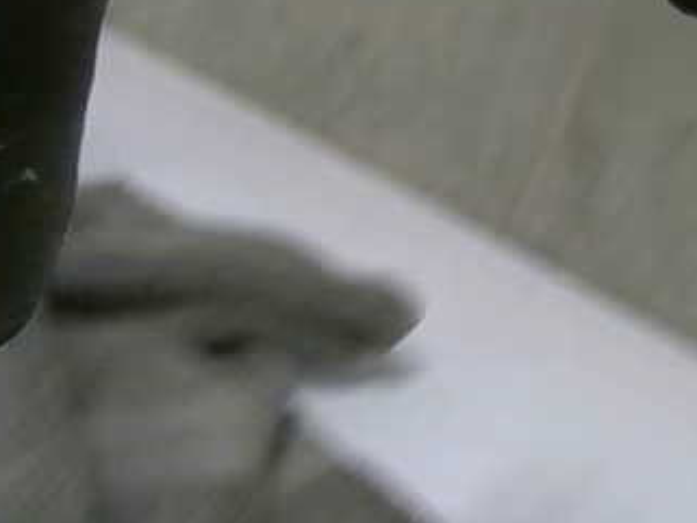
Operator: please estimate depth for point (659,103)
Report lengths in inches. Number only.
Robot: 24.2
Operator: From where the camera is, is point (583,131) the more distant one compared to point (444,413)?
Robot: Yes.
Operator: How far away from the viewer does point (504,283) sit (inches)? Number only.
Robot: 25.0
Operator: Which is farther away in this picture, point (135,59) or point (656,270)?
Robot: point (135,59)
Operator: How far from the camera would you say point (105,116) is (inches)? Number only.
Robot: 27.8
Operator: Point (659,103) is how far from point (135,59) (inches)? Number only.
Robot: 20.5
